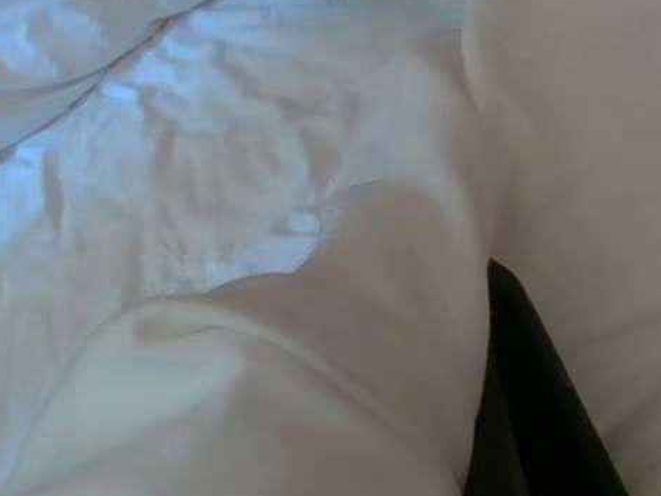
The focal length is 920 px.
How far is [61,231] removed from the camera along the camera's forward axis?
946 millimetres

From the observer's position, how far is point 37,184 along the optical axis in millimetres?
1012

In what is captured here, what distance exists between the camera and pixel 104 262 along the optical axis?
883mm

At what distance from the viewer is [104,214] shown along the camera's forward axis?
930 millimetres

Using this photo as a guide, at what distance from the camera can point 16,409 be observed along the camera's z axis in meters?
0.810

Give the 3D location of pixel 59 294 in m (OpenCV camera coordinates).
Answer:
(-0.264, 0.046, 0.887)

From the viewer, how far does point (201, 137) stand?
932 mm

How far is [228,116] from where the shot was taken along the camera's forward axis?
93.1 cm

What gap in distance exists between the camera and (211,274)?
2.658 ft

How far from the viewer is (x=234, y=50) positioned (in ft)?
3.258
